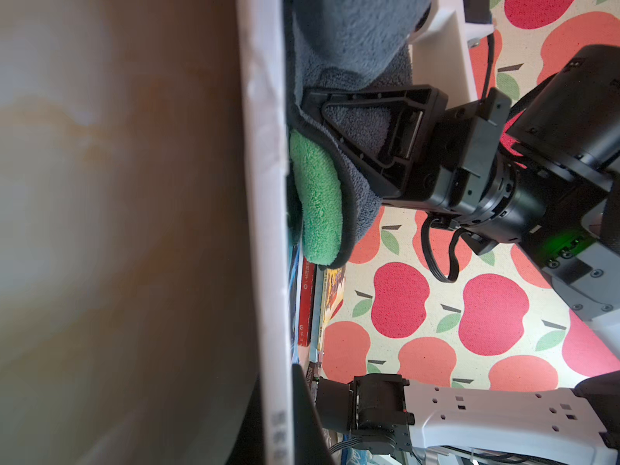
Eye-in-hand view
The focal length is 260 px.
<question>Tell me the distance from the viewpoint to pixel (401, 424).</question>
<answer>14 inches</answer>
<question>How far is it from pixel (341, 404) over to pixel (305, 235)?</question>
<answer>14 inches</answer>
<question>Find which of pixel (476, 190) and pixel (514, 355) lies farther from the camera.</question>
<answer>pixel (514, 355)</answer>
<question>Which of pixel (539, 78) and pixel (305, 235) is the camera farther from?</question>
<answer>pixel (539, 78)</answer>
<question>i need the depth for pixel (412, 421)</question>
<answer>14 inches</answer>
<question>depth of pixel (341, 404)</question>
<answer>16 inches</answer>
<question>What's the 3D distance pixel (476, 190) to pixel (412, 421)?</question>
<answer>13 inches</answer>
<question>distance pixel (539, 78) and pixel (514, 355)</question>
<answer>23 inches</answer>
